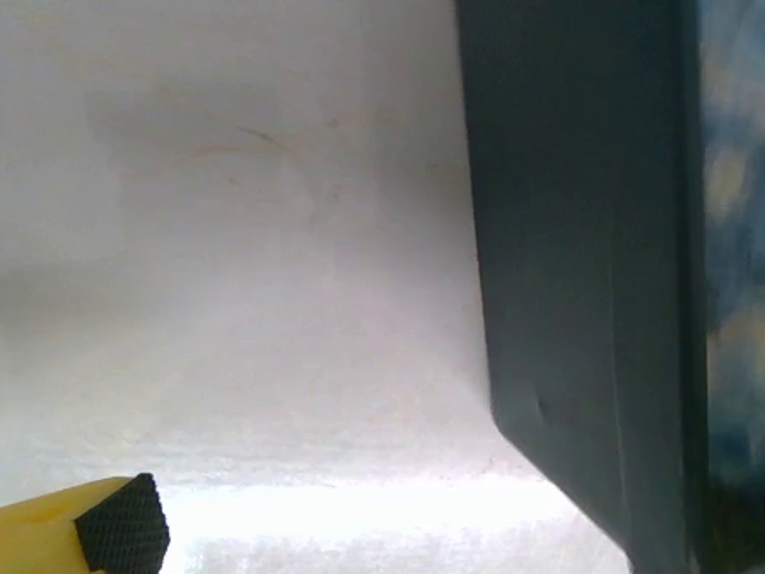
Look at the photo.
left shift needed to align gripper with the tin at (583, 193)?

No.

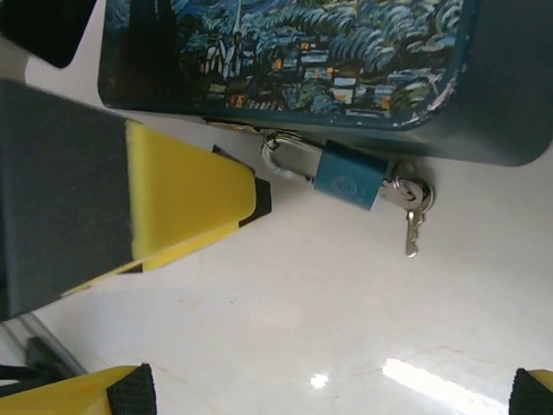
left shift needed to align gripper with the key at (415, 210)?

No.

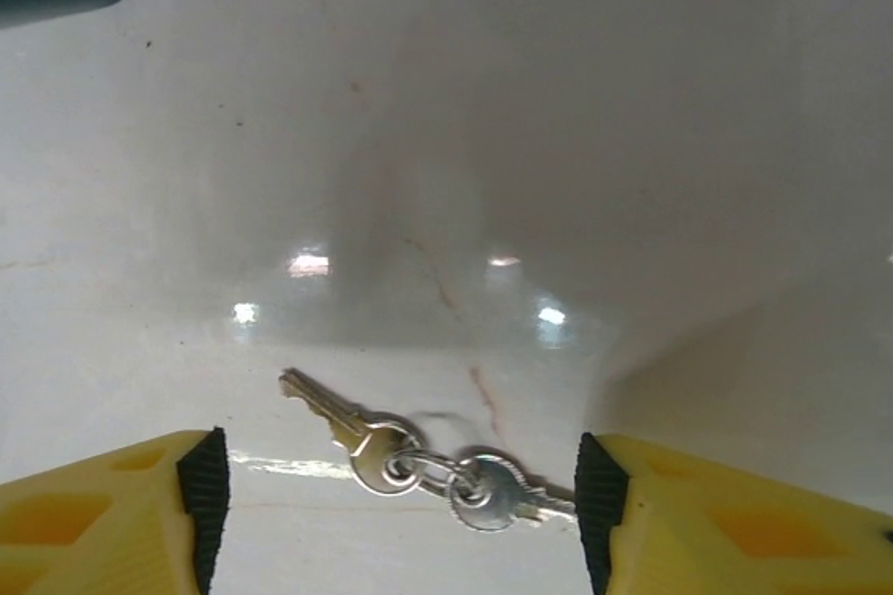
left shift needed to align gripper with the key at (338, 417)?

Yes.

